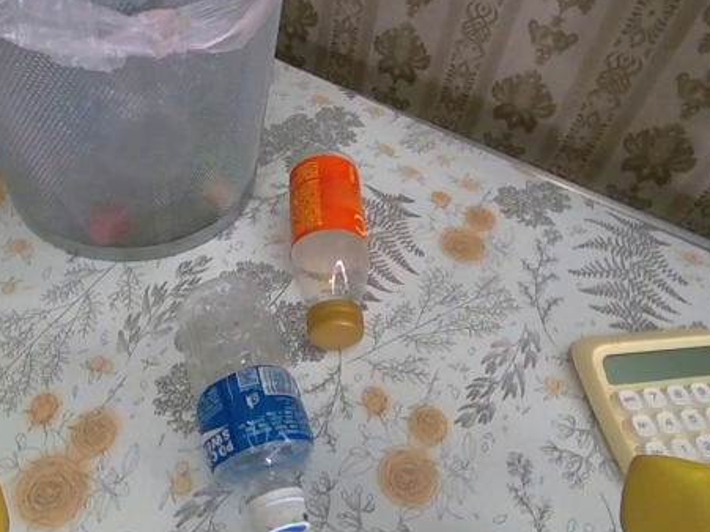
Would moving the gripper left take it away from the blue-labelled bottle at pixel <254, 425>?
(A) No (B) Yes
A
Moving the blue-labelled bottle at pixel <254, 425> horizontally to reach the calculator at pixel <693, 399>: right or left?
(A) right (B) left
A
Would the fingertips overshoot the level of the calculator at pixel <693, 399> were the gripper moved 0.1 metres forward along its axis?
(A) No (B) Yes
A
Would going 0.09 metres forward leave the gripper's fingertips short of the blue-labelled bottle at pixel <254, 425>?
(A) Yes (B) No
A
